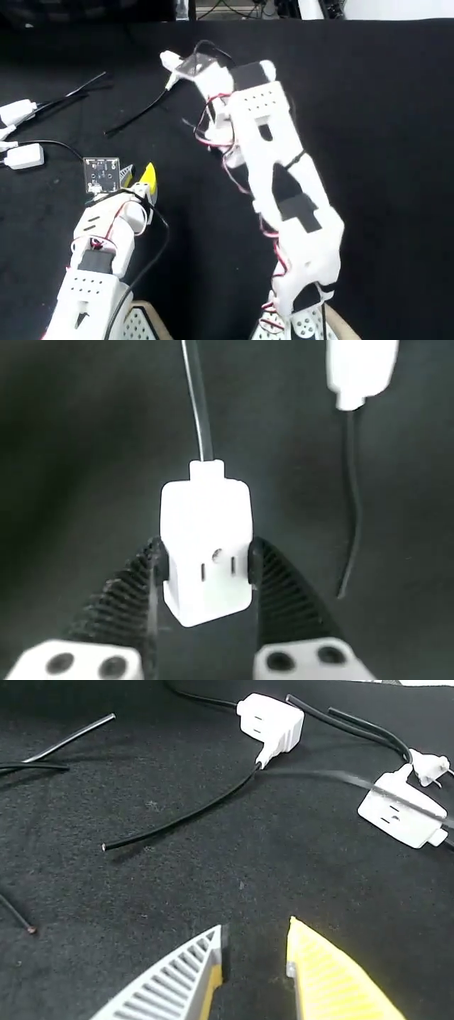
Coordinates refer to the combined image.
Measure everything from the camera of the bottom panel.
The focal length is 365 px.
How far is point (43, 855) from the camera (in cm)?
20.9
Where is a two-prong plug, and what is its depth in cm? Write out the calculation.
Position in the image: (428, 765)
Endpoints: (428, 786), (434, 755)
Apparent span = sqrt((434 - 428)^2 + (786 - 755)^2) = 32 px
True span: about 2.4 cm
Depth = focal length * true span / apparent span = 365 * 2.4 / 32 = 27.4 cm
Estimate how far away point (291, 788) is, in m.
0.269
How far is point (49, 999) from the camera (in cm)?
16.4
